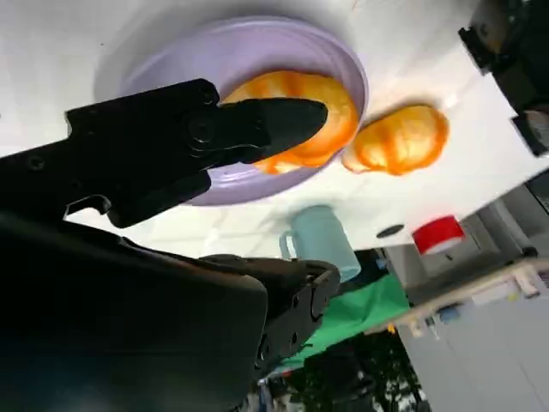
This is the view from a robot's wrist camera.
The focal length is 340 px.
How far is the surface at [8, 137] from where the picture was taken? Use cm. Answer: Somewhere near 22.0 cm.
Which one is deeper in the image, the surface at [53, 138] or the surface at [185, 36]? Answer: Probably the surface at [53, 138].
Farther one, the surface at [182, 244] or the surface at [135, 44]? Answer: The surface at [182, 244], I'd say.
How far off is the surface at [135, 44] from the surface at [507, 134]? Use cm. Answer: They're about 46.9 cm apart.
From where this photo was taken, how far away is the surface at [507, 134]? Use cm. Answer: 44.8 cm or so.
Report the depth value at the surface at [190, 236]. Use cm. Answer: It's roughly 42.3 cm from the lens.
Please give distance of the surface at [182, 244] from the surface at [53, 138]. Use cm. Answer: About 22.7 cm, straight-line.
